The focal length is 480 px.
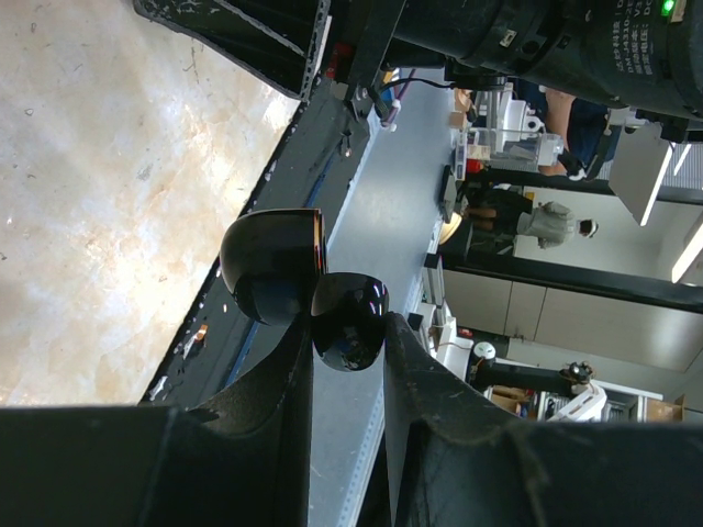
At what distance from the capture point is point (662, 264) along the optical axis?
4.046m

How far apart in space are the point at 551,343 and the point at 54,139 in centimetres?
452.6

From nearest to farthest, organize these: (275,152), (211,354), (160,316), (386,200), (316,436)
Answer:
(160,316) < (211,354) < (275,152) < (316,436) < (386,200)

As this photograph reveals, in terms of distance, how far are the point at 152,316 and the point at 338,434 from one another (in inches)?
14.72

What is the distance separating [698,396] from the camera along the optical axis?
367.3 cm

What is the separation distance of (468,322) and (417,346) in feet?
14.799

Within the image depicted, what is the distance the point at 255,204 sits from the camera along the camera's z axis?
0.318 meters

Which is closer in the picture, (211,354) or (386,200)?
(211,354)

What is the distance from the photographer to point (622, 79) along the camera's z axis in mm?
143

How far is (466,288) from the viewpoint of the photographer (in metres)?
4.423

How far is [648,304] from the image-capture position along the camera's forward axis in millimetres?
3955

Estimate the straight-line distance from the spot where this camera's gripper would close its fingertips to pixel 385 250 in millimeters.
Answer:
468

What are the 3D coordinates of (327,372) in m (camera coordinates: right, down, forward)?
(-0.024, 0.113, 0.494)

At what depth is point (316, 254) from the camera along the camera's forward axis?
0.130 metres

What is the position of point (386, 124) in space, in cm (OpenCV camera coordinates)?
(3.9, -15.5, 52.9)

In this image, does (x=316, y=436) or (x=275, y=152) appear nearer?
(x=275, y=152)

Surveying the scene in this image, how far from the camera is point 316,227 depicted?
13.1cm

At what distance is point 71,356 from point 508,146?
3.578ft

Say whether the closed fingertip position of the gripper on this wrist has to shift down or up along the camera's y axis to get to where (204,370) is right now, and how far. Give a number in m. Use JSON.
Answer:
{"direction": "down", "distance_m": 0.047}

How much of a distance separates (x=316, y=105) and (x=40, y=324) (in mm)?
258

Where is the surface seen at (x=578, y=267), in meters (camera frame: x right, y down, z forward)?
(2.010, 0.034, 4.188)

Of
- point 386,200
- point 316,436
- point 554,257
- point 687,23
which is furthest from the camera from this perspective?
point 554,257

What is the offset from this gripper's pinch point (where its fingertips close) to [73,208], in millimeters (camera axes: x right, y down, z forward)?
(-113, -42, 43)

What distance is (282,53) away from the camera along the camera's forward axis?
198 mm

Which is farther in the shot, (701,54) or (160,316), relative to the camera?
(160,316)

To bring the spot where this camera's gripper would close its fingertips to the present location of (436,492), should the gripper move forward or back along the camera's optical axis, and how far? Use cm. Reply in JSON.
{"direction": "back", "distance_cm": 8.6}

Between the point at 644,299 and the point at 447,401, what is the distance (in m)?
4.603
